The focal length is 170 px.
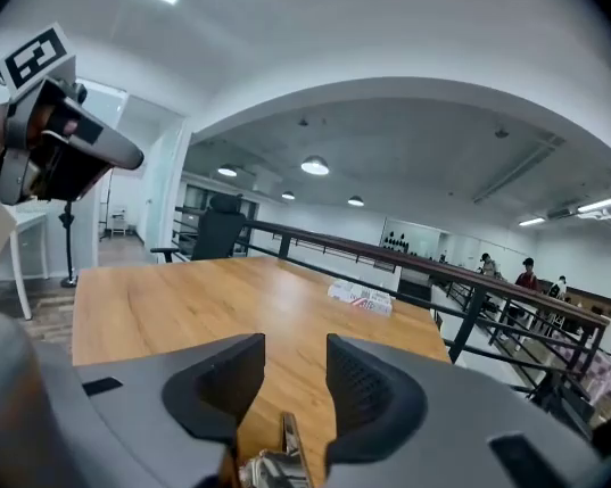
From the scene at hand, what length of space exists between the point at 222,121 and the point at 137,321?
3.260 m

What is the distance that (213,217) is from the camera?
4.986 ft

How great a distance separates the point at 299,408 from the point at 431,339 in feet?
1.717

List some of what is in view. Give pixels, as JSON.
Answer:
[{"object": "metal clip", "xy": [274, 473]}]

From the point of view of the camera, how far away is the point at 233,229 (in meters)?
1.506

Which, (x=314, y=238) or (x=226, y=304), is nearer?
(x=226, y=304)

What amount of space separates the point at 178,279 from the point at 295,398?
1.784 ft

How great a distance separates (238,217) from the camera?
152.0 cm

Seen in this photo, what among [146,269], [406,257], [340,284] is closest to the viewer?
[146,269]

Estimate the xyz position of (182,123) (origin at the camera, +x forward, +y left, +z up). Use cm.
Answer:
(267.6, 245.7, 251.3)

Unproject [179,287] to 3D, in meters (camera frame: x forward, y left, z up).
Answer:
(0.471, 0.406, -0.137)

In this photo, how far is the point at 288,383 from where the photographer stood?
0.811ft

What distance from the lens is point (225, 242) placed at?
1.493 metres

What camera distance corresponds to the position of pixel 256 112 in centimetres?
211.6

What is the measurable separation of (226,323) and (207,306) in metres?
0.095

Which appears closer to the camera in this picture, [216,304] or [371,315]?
[216,304]

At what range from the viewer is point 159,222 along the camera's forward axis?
286.0 cm

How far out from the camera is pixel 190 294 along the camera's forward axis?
1.483 ft
